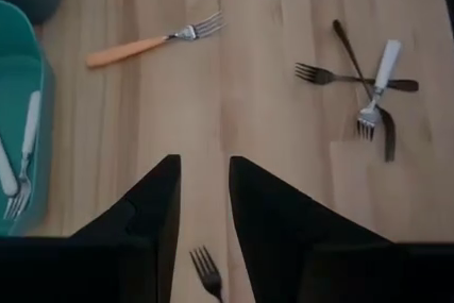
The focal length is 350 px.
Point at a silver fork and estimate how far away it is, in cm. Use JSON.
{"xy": [370, 113], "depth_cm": 46.1}
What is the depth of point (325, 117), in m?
0.46
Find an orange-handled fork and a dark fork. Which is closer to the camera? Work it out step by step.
Orange-handled fork: at (195, 31), depth ≈ 49.4 cm
Dark fork: at (206, 269), depth ≈ 41.7 cm
Depths: 41.7 < 49.4
Closer to the camera: dark fork
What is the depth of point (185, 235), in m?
0.43
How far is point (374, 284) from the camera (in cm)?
4.2
